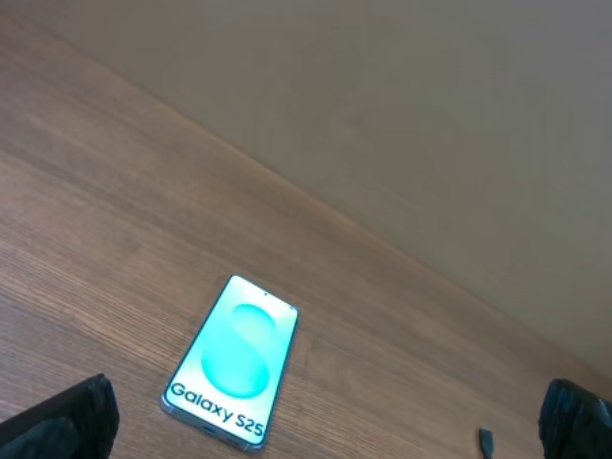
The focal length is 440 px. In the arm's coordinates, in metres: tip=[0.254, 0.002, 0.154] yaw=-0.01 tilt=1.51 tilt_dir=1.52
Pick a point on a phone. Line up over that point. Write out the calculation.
Phone: at (221, 389)
Going straight down, the gripper lands: below the picture
Error right in the picture ≈ 0.019 m
Error up in the picture ≈ 0.130 m
Picture right, in the arm's axes = (cos(yaw), sin(yaw)) = (cos(-0.01), sin(-0.01)) = (1.000, -0.010)
Picture up, in the arm's axes = (-sin(yaw), cos(yaw)) = (0.010, 1.000)
Move = error right × picture right + error up × picture up = 0.019 × (1.000, -0.010) + 0.130 × (0.010, 1.000) = (0.020, 0.130) m
Target = tip + move = (0.254, 0.002) + (0.020, 0.130) = (0.274, 0.132) m
Distance to move = √(0.020² + 0.130²) = 0.132 m
Lined up to begin with (within 0.02 m)? 0.132 ≥ 0.02, so no
